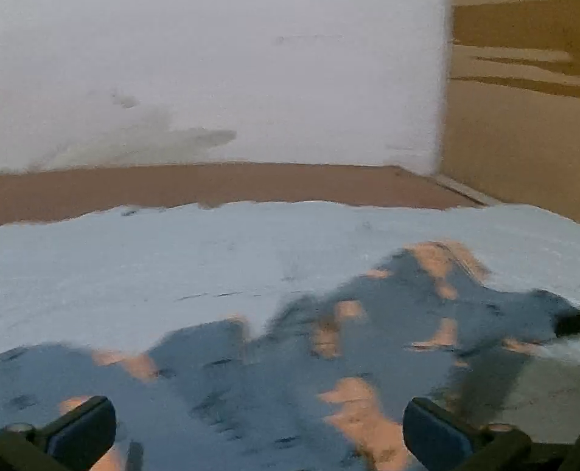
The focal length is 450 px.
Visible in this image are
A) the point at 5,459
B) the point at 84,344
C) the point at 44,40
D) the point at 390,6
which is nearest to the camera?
the point at 5,459

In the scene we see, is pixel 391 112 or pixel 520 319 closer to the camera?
pixel 520 319

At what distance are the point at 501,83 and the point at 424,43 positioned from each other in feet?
1.213

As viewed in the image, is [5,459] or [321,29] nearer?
[5,459]

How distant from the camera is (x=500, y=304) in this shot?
1.163 feet

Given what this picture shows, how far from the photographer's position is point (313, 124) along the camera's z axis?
148.1cm

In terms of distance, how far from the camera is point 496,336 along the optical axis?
0.330 meters

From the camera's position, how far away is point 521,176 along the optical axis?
3.744ft

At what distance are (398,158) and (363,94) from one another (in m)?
0.265

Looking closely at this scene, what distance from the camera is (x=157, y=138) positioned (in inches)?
54.81

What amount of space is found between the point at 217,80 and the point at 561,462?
1437 millimetres

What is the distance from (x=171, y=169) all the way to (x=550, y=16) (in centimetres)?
116.1

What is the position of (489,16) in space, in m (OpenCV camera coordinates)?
(0.633, -0.710, 1.210)

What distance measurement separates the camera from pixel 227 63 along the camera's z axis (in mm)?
1364

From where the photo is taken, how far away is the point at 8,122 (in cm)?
125.3

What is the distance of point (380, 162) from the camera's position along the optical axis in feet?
5.140

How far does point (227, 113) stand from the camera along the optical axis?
55.67 inches

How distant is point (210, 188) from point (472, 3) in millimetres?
1075

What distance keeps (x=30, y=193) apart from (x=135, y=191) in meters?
0.291

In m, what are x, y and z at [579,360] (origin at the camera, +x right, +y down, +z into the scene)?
(0.244, 0.095, 0.311)

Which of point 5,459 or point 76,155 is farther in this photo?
point 76,155

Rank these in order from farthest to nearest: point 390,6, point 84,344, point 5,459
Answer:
point 390,6 → point 84,344 → point 5,459

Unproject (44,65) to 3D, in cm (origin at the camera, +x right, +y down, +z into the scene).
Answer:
(-77.0, -57.5, 122.9)
